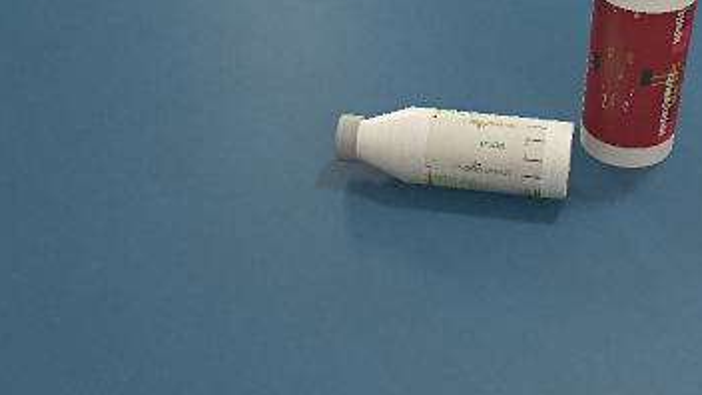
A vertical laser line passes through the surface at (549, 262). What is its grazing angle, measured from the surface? Around 90°
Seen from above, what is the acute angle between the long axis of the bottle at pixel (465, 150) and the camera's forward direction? Around 73°
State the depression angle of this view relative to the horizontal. Around 39°
